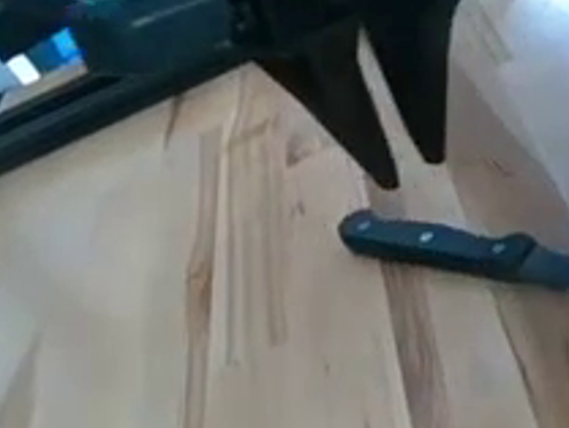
Operator: For the spot at [502, 203] and the spot at [23, 241], whose distance to the camera is larger?
Robot: the spot at [23, 241]
Operator: Depth of the spot at [545, 28] from the viewer, in inches? A rough figure will do.
Robot: ~20 in
Operator: Need the closer of the spot at [181, 235] and the spot at [279, 328] to the camera.
Robot: the spot at [279, 328]
Operator: Is the spot at [156, 145] more distant from the camera than 13 in? Reply YES or NO.
Robot: YES
Operator: Distance of the spot at [521, 61] from the lens, in inches? A rough figure will do.
Robot: ~20 in
